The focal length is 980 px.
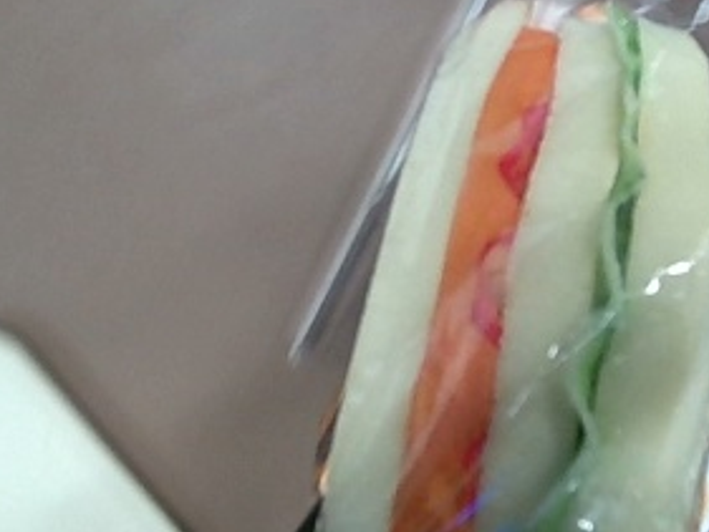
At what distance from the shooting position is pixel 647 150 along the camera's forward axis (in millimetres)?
158

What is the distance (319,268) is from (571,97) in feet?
1.176

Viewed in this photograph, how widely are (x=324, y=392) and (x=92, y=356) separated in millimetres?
125

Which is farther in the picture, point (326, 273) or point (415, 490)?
point (326, 273)

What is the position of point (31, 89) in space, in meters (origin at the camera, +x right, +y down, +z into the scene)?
(-0.165, -0.091, 0.504)

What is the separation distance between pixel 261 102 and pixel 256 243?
0.074 m

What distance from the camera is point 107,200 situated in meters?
0.515

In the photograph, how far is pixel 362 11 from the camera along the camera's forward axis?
48.3 cm

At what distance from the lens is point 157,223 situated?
517 mm

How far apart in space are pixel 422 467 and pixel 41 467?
458mm

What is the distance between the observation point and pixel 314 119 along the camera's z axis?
0.498 m

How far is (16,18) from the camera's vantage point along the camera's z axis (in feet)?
1.626

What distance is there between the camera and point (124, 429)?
545 mm

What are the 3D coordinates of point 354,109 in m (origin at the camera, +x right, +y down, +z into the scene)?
(0.000, -0.081, 0.495)

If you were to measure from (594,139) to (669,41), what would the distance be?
2.7 cm

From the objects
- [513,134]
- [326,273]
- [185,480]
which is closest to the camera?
[513,134]

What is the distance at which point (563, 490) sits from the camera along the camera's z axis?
0.134m

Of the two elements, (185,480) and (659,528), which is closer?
(659,528)

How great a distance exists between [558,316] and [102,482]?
1.475 feet

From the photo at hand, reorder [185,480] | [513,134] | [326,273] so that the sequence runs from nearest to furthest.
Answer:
[513,134], [326,273], [185,480]

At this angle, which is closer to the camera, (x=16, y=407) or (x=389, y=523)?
(x=389, y=523)

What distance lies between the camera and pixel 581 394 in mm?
141

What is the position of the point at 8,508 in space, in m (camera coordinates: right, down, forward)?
(-0.187, 0.130, 0.557)
